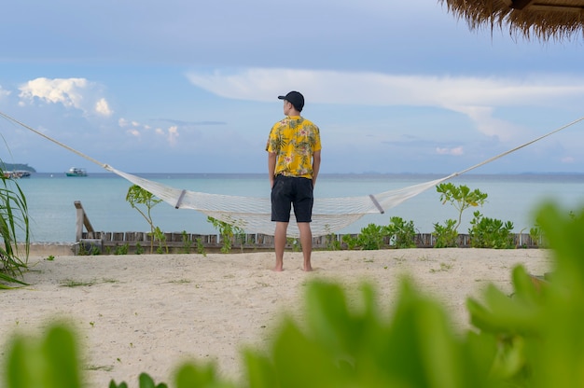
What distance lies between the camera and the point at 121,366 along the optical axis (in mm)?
2500

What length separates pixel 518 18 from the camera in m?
5.03

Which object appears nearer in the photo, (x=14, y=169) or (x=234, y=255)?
(x=14, y=169)

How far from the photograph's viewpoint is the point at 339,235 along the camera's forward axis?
693 centimetres

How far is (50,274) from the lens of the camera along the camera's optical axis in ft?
15.1

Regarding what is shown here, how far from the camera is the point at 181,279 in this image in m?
4.43

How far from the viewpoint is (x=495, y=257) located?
525 centimetres

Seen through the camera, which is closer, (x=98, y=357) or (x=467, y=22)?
(x=98, y=357)

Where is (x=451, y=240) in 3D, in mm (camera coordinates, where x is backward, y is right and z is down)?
(-6461, 1703, 492)

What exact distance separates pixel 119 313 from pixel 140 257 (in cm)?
214

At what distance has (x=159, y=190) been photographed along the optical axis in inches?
213

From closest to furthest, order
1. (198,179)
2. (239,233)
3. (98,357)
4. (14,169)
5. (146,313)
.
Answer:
(98,357)
(146,313)
(14,169)
(239,233)
(198,179)

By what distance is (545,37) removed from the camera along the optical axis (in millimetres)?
5324

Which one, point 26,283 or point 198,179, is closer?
point 26,283

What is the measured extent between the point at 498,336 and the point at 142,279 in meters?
4.32

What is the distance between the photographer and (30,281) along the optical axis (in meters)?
4.33

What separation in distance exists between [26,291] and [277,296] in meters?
1.66

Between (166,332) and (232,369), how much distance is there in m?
0.69

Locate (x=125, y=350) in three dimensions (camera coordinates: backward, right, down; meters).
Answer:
(-2.71, -0.74, 0.70)

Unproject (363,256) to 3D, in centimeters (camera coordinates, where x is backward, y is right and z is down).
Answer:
(-537, 63, 55)

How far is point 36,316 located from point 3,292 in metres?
0.80

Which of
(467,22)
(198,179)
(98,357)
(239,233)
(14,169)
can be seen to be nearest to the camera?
(98,357)

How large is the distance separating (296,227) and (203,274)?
108cm
